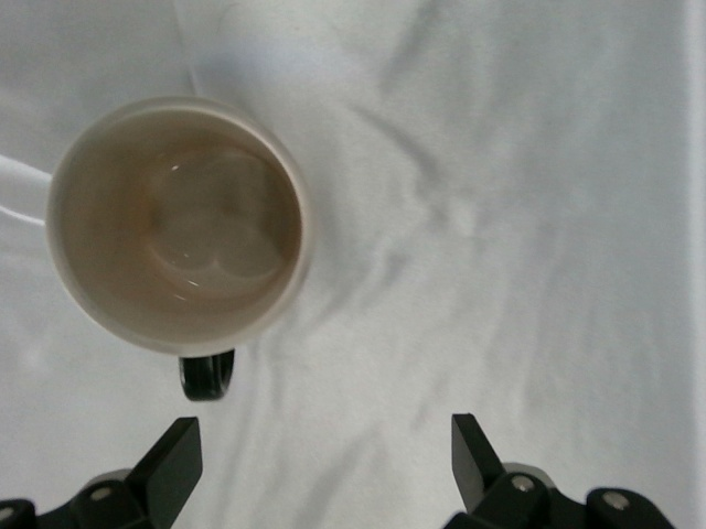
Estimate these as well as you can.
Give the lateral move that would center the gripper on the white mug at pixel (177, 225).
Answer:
87 millimetres left.
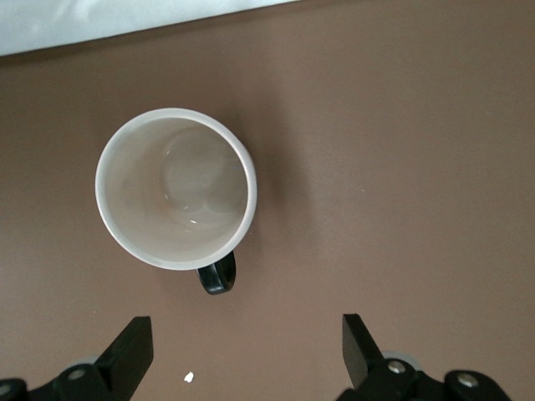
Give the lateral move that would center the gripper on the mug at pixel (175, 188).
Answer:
67 millimetres left.
